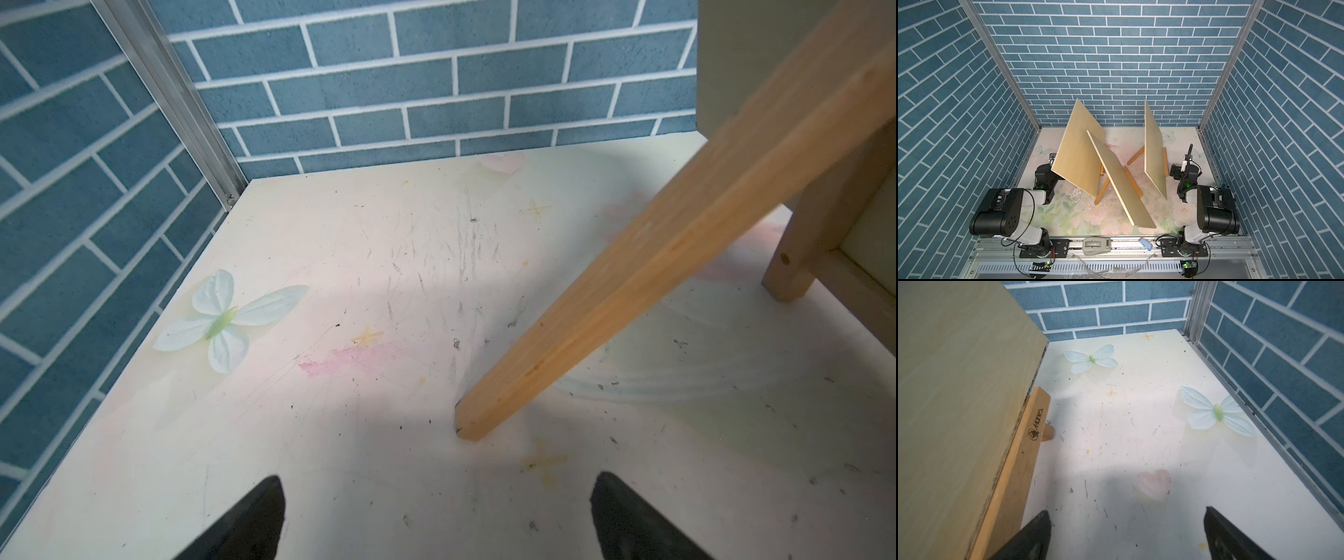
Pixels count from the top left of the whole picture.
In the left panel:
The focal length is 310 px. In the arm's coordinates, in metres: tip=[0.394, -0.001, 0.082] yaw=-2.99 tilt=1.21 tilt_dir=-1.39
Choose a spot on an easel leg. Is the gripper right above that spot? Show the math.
Easel leg: pixel (677, 243)
Where the gripper would land: (450, 523)
Error right in the image ≈ 0.064 m
Error up in the image ≈ 0.036 m
Image right, in the arm's axes = (cos(yaw), sin(yaw)) = (cos(-2.99), sin(-2.99)) = (-0.989, -0.151)
Image up, in the arm's axes = (-sin(yaw), cos(yaw)) = (0.151, -0.989)
Move = error right × image right + error up × image up = 0.064 × (-0.989, -0.151) + 0.036 × (0.151, -0.989) = (-0.058, -0.045) m
Target = tip + move = (0.394, -0.001) + (-0.058, -0.045) = (0.336, -0.046) m
Distance to move = √((-0.058)² + (-0.045)²) = 0.073 m
Lined up (within 0.02 m)? 0.073 ≥ 0.02, so no
